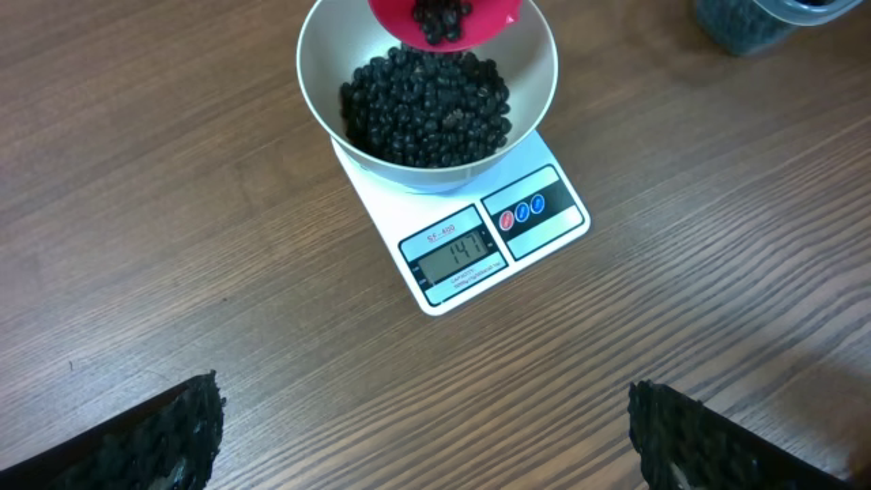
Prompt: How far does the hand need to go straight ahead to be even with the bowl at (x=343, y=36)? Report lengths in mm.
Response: ~278 mm

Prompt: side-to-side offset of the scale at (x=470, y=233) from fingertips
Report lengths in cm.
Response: right: 2.5 cm

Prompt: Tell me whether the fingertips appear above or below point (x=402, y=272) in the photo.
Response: below

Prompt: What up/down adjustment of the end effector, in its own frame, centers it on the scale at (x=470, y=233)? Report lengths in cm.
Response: down: 6.7 cm

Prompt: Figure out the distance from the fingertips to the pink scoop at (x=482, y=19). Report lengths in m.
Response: ~0.226 m

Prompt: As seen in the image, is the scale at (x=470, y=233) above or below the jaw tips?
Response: above

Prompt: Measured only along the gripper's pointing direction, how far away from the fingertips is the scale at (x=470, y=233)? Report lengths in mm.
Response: ~235 mm

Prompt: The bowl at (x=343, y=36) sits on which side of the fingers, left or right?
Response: left

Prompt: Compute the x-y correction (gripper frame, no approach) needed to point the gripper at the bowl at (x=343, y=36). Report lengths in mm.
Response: left: 67 mm, up: 69 mm

